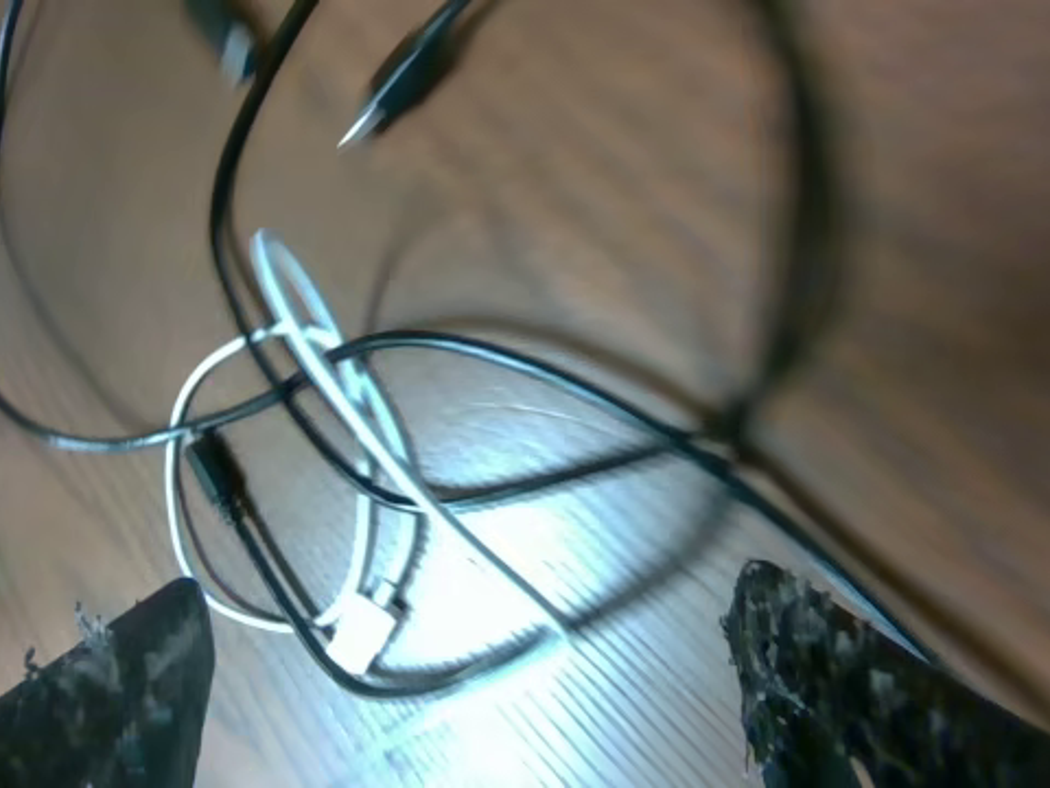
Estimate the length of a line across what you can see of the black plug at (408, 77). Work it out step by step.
True span ≈ 1.4 cm
Opposite edges: (387, 60), (428, 94)
Apparent span = √((428 - 387)² + (94 - 60)²) = 53 px
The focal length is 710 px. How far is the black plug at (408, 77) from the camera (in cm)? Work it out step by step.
Depth = focal length × true span / apparent span = 710 × 1.4 / 53 = 18.8 cm
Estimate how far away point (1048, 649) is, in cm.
13.1
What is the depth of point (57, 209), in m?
0.283
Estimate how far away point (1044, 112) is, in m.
0.129
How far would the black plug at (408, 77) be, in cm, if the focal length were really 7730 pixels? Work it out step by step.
Depth = focal length × true span / apparent span = 7730 × 1.4 / 53 = 204.2 cm
